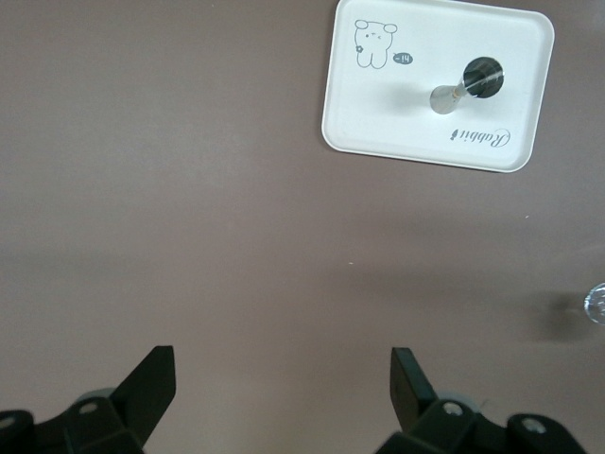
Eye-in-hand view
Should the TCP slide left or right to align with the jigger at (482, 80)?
My answer: right.

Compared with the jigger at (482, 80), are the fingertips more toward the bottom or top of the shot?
The fingertips are nearer the bottom of the shot than the jigger at (482, 80).

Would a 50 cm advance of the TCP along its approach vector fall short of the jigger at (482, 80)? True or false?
false

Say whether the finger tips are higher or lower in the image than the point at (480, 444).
The finger tips are higher in the image.

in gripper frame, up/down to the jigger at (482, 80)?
20.9 cm up relative to the gripper axis.

